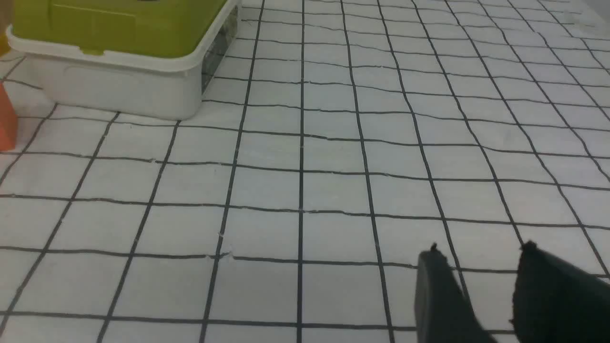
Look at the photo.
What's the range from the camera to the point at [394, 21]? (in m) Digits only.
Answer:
0.608
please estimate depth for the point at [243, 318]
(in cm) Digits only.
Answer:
26.6
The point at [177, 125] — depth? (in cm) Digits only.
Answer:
40.2
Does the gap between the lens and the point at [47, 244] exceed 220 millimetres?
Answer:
Yes.
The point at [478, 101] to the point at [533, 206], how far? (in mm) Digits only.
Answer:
153
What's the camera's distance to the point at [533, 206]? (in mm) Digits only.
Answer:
354
